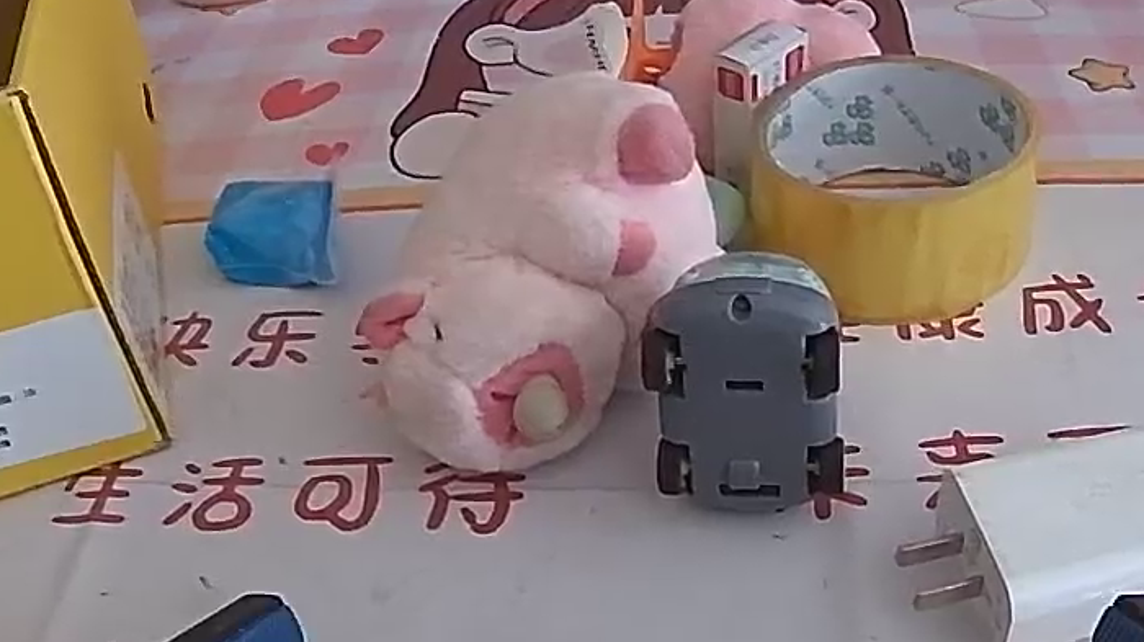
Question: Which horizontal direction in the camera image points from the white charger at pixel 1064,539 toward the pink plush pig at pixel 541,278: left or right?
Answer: left

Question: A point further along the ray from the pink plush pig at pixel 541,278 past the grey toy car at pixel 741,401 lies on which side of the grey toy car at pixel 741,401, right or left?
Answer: right

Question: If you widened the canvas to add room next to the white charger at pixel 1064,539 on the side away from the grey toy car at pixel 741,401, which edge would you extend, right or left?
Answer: right

